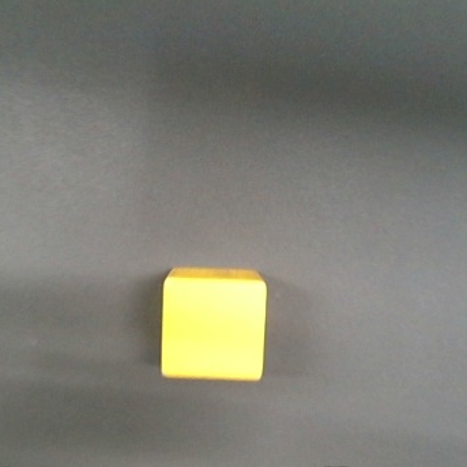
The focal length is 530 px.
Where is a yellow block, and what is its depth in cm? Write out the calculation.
Pixel: (211, 305)
Endpoints: (162, 322), (264, 325)
Span in pixels = √((264 - 162)² + (325 - 322)²) = 102 px
True span ≈ 5.0 cm
Depth = focal length · true span / span in pixels = 530 · 5.0 / 102 = 26.0 cm
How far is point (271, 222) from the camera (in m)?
0.30
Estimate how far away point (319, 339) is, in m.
0.31
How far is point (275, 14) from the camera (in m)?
0.28
